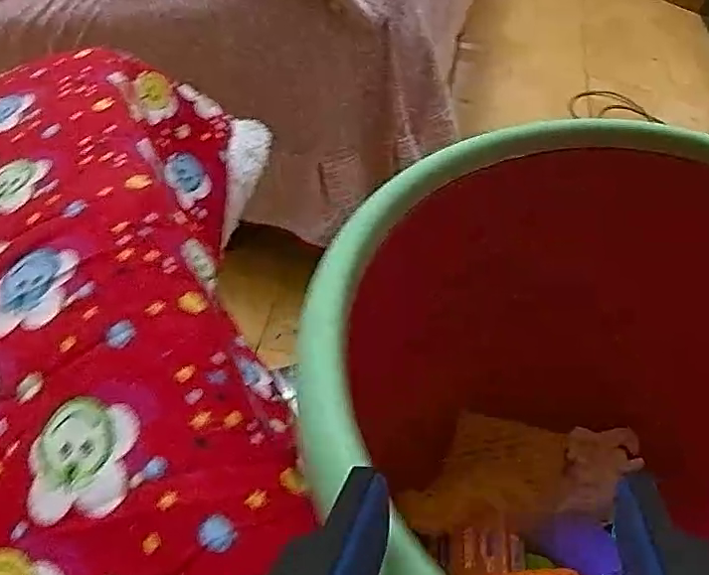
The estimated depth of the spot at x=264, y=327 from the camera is 85.0 cm.
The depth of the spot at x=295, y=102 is 70.2 cm.
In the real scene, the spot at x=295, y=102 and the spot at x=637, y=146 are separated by 52.3 cm, point to point.
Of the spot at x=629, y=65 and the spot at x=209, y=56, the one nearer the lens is the spot at x=209, y=56.
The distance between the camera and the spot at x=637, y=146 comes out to 24.3 cm.
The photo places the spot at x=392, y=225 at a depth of 20.8 cm.
